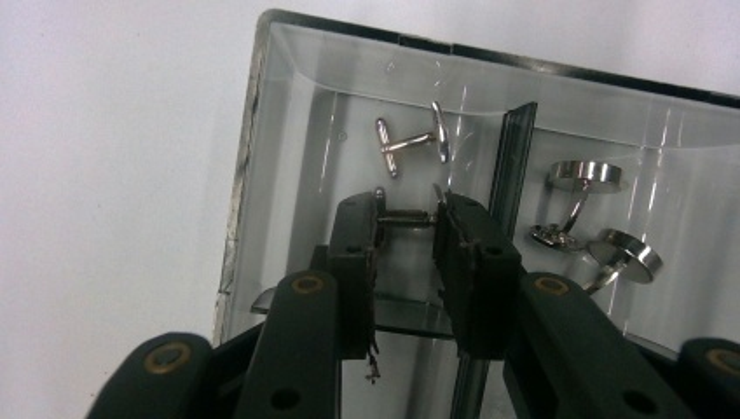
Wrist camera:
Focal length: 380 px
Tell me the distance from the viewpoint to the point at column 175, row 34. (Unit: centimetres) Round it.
~11 cm
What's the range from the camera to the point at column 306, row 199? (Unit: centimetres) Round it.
~11 cm
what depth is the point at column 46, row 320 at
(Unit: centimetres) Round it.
~11 cm
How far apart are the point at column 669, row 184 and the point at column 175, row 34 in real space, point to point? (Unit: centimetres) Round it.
~16 cm
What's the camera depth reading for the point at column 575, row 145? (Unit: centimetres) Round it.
~12 cm
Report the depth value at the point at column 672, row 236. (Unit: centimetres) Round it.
~12 cm
